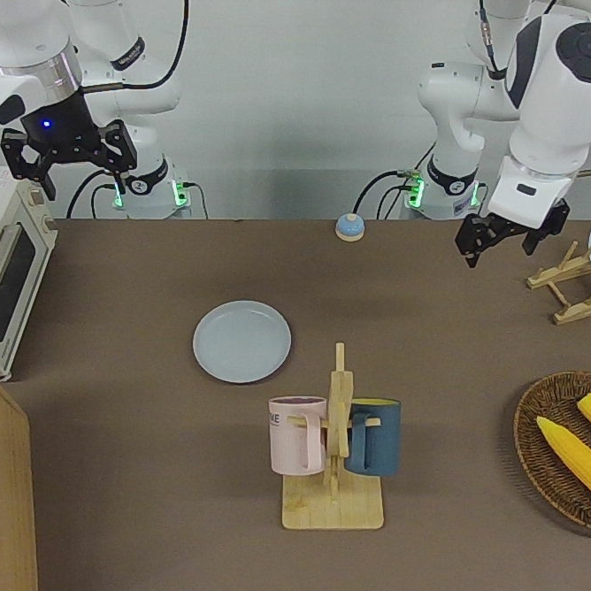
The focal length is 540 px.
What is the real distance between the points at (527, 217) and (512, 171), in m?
0.059
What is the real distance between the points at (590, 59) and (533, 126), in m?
0.082
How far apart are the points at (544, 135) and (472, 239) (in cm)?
18.6
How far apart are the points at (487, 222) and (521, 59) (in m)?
0.205
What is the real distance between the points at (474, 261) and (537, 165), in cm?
20.5
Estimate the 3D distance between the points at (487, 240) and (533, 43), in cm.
25.2
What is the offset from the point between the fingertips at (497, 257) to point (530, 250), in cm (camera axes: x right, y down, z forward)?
4.6, -0.8, -1.0
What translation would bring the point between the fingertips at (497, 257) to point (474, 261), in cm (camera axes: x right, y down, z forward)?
-4.3, 1.0, -2.7
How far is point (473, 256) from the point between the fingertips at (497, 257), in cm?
5.8
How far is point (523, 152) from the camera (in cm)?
61.6
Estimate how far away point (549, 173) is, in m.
0.614
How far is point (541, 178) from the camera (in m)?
0.621
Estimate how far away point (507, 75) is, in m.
0.653
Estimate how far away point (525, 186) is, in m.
0.625
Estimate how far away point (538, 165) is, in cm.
61.1
